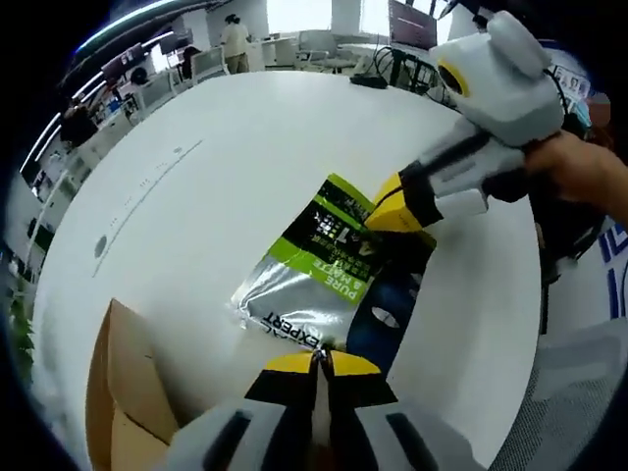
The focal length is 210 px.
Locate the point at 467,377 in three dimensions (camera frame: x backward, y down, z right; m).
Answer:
(-0.124, 0.105, 0.124)

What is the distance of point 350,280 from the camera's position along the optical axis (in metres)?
0.152

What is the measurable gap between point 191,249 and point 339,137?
23.3cm

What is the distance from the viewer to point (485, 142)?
8.5 centimetres

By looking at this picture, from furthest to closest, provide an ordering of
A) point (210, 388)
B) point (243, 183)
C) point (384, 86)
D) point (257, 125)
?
point (384, 86) → point (257, 125) → point (243, 183) → point (210, 388)

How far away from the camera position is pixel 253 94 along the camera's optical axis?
35.8 cm

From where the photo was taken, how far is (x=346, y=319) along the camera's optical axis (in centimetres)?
12.9

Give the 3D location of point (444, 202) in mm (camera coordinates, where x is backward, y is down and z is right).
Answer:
(-104, -32, 71)

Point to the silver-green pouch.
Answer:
(319,276)

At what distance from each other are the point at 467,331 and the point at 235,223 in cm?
24.0

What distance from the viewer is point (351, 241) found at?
0.165 metres

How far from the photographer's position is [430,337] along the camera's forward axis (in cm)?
14.3

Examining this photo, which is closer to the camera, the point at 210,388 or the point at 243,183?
the point at 210,388

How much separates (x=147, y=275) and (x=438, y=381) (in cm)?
29.7

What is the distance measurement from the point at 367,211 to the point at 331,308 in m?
0.088

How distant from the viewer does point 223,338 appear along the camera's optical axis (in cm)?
14.2

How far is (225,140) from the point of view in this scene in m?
0.261

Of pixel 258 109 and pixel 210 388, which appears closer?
pixel 210 388
